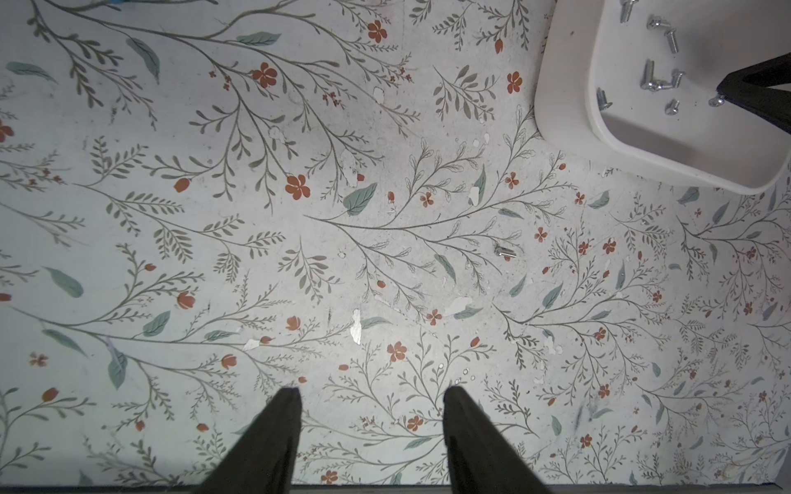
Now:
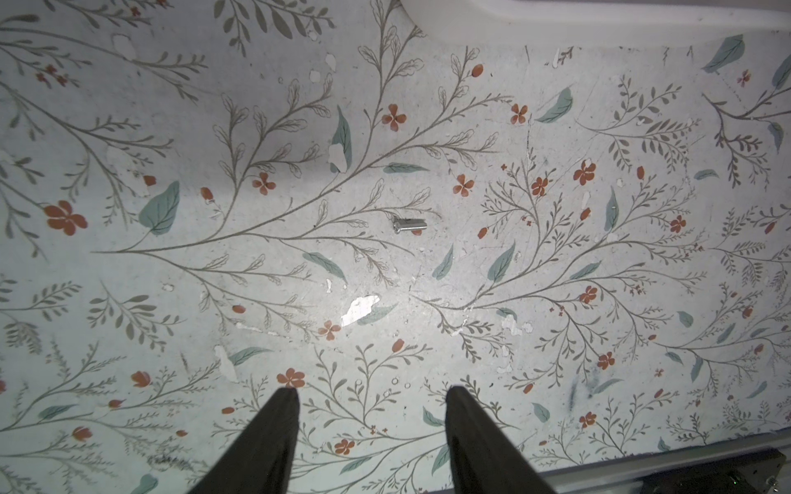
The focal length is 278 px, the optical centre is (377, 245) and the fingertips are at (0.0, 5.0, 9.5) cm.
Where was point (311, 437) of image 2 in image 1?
[393, 408]
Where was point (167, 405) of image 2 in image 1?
[302, 351]
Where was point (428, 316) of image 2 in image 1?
[499, 323]
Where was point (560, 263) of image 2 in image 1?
[587, 305]
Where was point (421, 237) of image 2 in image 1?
[509, 263]
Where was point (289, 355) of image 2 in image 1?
[402, 331]
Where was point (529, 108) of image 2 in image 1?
[585, 196]
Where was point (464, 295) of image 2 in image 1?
[525, 313]
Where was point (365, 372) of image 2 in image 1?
[447, 359]
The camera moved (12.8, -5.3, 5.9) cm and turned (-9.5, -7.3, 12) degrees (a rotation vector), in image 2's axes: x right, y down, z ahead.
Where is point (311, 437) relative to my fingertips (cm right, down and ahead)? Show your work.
Same point in image 1: (393, 408)
Lens distortion: small
With the camera's turn undone = (393, 408) rotated by (9.5, 7.3, -12) degrees = (454, 344)
Parallax in x = 454 - 311 = 143 px
Pixels from centre = 454 - 377 = 77 px
Depth = (focal length * move right - pixels from centre * move ahead) / parallax = (278 * 12.8 - 77 * 5.9) / 143 = (3558.4 - 454.3) / 143 = 3104.1 / 143 = 21.7 cm
Right of the camera ≈ -5.1 cm
Down from the camera ≈ 14.1 cm
Offset = (right, down, depth) - fingertips = (-5.1, 14.1, 21.7) - (0.0, 5.0, 9.5) = (-5.1, 9.1, 12.2) cm
Between the fingers? no
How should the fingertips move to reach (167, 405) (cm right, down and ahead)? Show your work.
Same point in image 1: (302, 351)
Lens distortion: small
With the camera's turn undone = (302, 351) rotated by (9.5, 7.3, -12) degrees = (359, 308)
Parallax in x = 359 - 167 = 192 px
Pixels from centre = 359 - 377 = -18 px
Depth = (focal length * move right - pixels from centre * move ahead) / parallax = (278 * 12.8 - (-18) * 5.9) / 192 = (3558.4 - (-106.2)) / 192 = 3664.6 / 192 = 19.1 cm
Right of the camera ≈ -14.4 cm
Down from the camera ≈ 10.3 cm
Offset = (right, down, depth) - fingertips = (-14.4, 10.3, 19.1) - (0.0, 5.0, 9.5) = (-14.4, 5.3, 9.6) cm
Between the fingers? no
